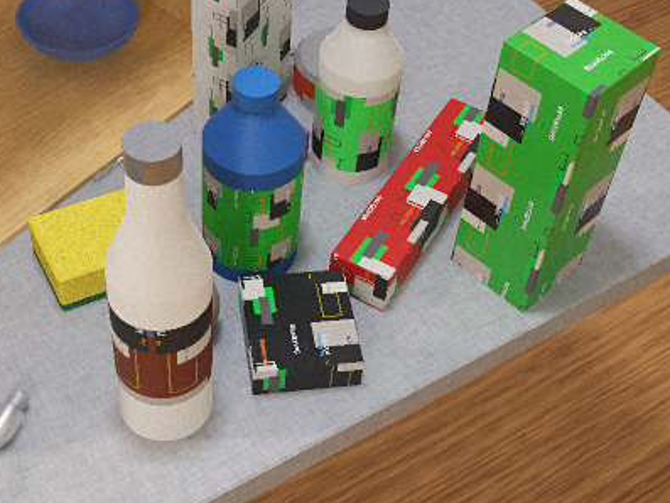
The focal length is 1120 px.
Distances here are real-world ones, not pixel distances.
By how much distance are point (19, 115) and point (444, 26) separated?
0.385 metres

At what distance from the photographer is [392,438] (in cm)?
148.2

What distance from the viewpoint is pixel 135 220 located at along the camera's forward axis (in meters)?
0.578

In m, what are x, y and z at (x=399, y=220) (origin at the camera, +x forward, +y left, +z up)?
(0.800, -0.046, 0.022)

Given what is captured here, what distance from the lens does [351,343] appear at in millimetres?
734

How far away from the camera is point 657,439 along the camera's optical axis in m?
1.515

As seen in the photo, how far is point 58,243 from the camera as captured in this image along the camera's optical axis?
29.98 inches

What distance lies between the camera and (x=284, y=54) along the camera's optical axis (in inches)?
35.03

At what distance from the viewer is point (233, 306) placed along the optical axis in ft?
2.567

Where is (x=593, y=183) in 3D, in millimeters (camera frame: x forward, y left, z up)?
(741, -170, 45)

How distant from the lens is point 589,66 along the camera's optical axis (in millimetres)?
667

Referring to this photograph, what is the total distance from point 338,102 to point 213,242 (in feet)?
0.452

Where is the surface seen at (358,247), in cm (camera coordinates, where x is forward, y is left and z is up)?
(78.0, -1.6, 0.3)

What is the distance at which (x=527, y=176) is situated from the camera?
2.372 feet
